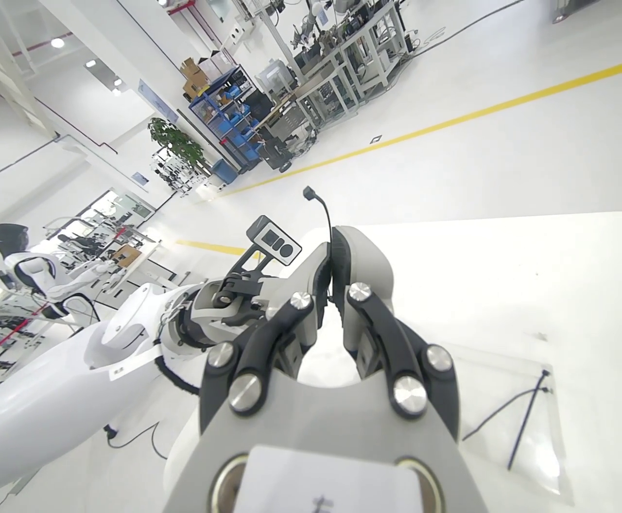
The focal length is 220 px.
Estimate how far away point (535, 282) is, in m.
0.27
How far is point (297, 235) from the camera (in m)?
2.10
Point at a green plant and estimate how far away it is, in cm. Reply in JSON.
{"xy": [163, 130], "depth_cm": 461.4}
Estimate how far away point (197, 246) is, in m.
3.56
